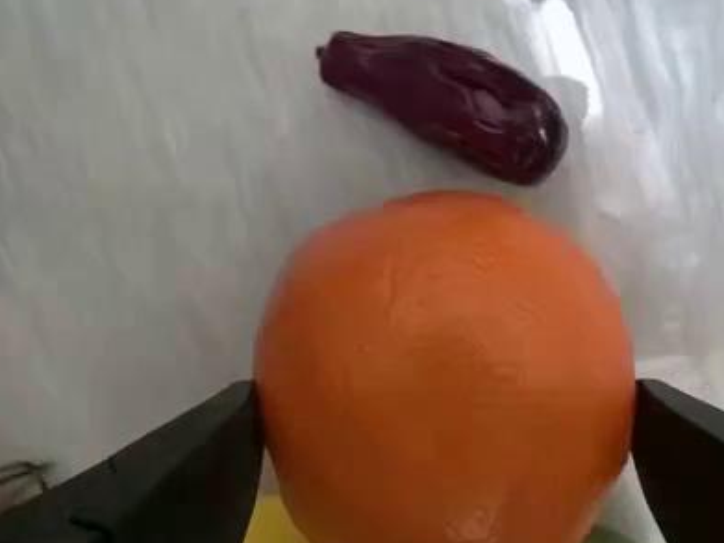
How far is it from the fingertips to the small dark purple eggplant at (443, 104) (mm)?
Around 60 millimeters to the small dark purple eggplant at (443, 104).
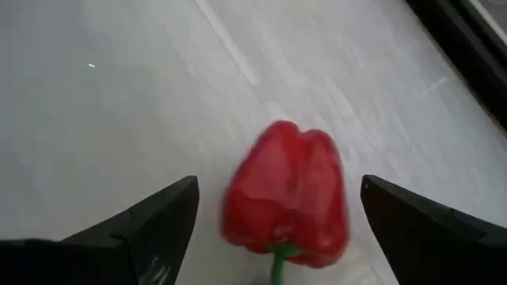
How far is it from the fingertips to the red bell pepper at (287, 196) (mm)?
Around 14 millimeters to the red bell pepper at (287, 196).
